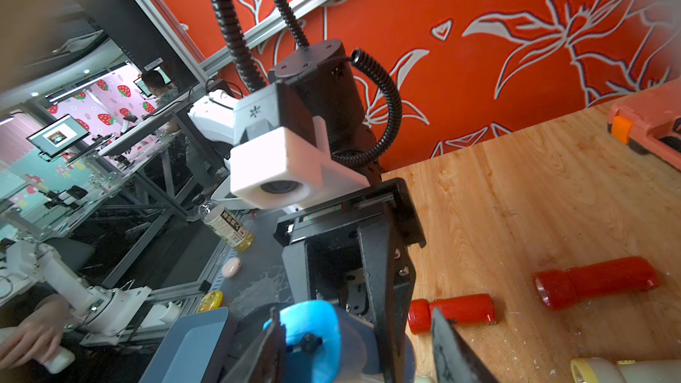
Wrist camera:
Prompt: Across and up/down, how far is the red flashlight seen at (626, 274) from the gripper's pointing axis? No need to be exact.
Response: Aligning the claw with the red flashlight seen at (626, 274) in the gripper's frame takes 33cm to the right and 14cm down.

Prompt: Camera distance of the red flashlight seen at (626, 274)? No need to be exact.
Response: Seen from the camera, the red flashlight seen at (626, 274) lies at a depth of 31cm.

